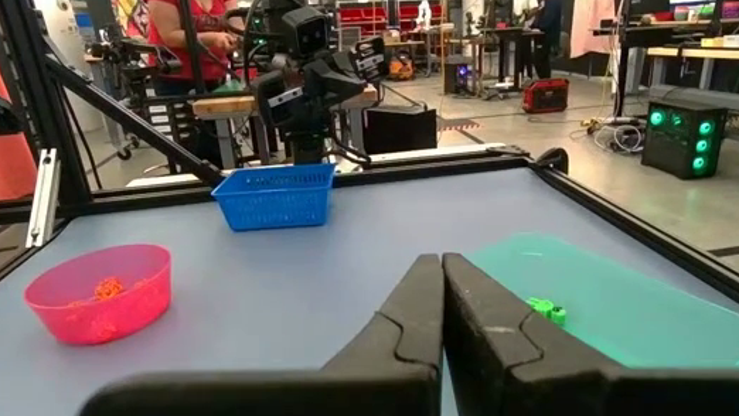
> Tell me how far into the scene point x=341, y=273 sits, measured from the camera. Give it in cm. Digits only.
48.3
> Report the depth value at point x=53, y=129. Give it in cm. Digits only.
69.3
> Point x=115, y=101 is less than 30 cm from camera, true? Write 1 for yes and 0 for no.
0
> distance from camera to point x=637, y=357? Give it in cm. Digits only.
32.9
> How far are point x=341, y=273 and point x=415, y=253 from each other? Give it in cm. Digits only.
8.8
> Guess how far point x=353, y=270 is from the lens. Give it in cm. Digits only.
48.5
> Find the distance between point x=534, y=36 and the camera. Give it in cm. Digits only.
490.9
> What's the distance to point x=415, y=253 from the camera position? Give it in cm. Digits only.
51.4
